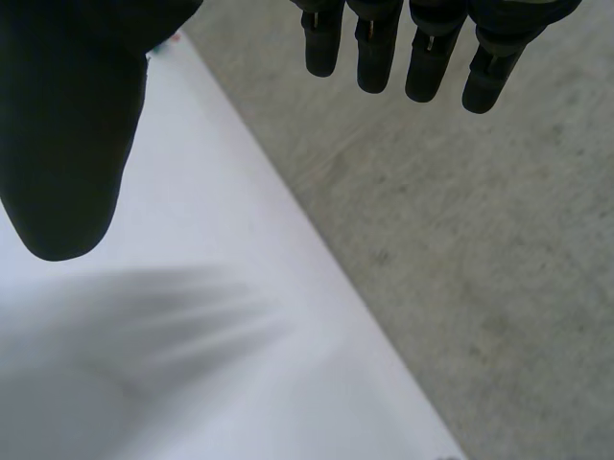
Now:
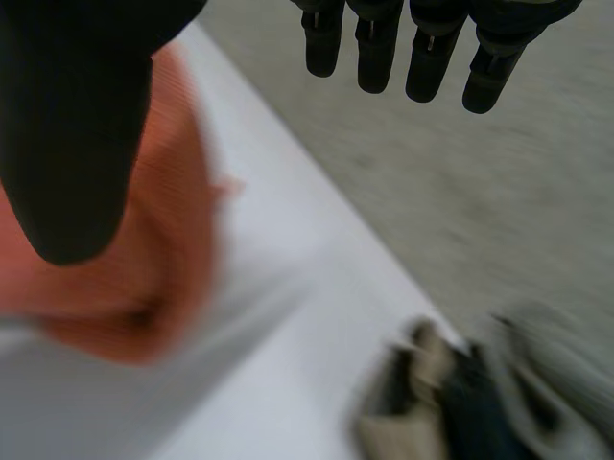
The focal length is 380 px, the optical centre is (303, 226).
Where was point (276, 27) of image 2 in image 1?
[301, 113]
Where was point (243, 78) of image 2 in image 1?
[262, 156]
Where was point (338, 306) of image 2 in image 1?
[340, 424]
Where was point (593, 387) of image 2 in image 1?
out of view
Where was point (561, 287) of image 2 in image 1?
[585, 420]
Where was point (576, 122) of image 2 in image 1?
[597, 241]
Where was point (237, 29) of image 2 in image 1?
[263, 110]
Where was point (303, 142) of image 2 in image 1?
[314, 226]
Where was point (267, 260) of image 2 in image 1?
[266, 363]
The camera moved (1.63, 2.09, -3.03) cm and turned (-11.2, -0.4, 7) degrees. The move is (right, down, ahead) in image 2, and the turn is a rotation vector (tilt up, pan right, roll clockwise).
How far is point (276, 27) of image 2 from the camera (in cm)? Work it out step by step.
In image 1: (301, 113)
Lens distortion: small
Without the rotation = (301, 113) rotated by (11.2, 0.4, -7) degrees = (284, 27)
Parallax in x = 284 - 276 = 8 px, too small to triangulate
Depth ≈ 70.2 cm
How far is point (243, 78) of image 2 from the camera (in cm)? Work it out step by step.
In image 1: (262, 156)
Lens distortion: small
Without the rotation = (262, 156) rotated by (11.2, 0.4, -7) degrees = (249, 81)
Parallax in x = 249 - 243 = 6 px, too small to triangulate
Depth ≈ 71.2 cm
